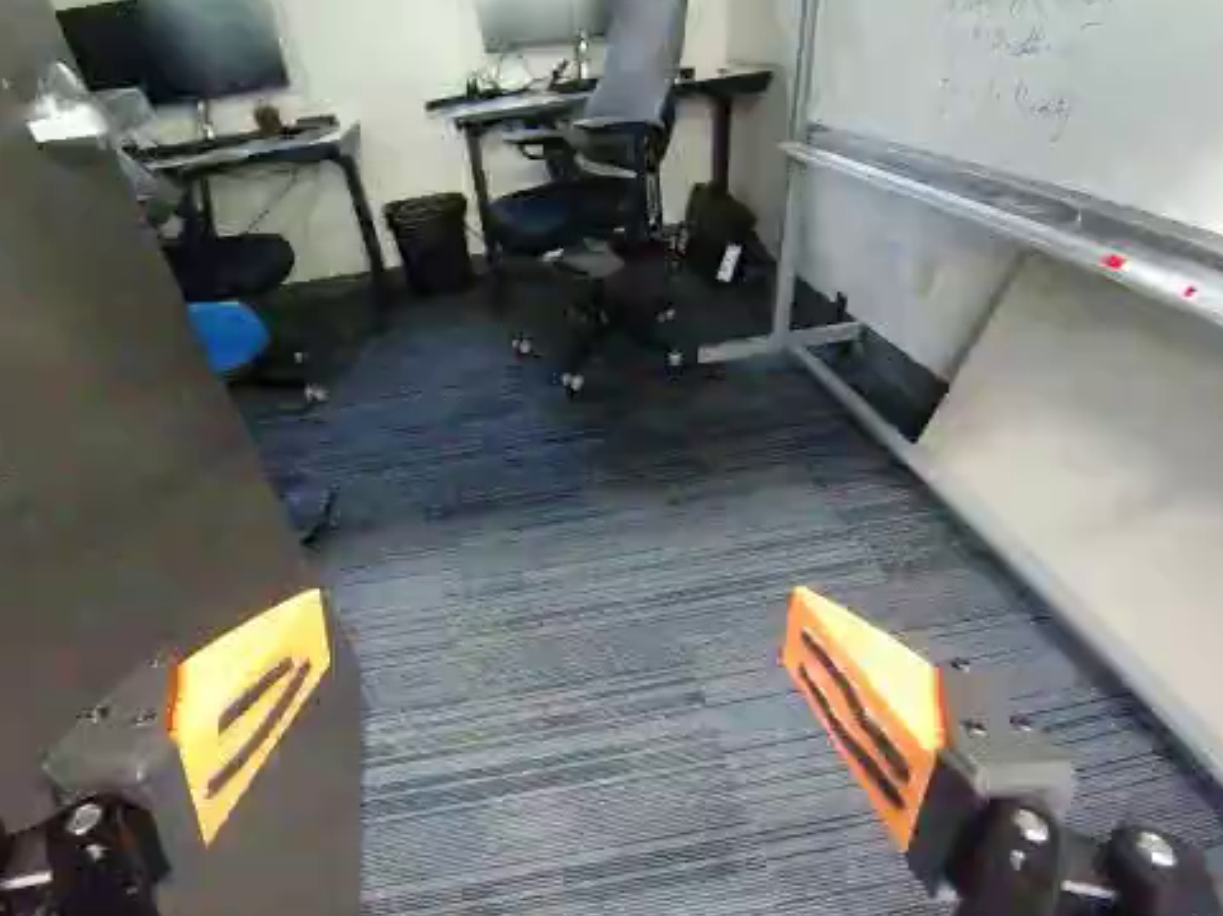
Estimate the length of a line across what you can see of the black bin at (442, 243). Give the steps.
Real span ≈ 31.7 cm
Opposite edges: (400, 248), (468, 241)
Span in the image = √((468 − 400)² + (248 − 241)²) = 68 px
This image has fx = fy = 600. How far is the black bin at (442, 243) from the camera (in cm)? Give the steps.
Depth = focal length × real span / span in the image = 600 × 31.7 / 68 = 279.7 cm
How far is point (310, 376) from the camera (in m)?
2.33
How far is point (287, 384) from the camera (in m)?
2.27
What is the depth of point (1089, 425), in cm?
103.7
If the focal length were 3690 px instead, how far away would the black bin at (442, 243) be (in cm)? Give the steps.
Depth = focal length × real span / span in the image = 3690 × 31.7 / 68 = 1720.2 cm
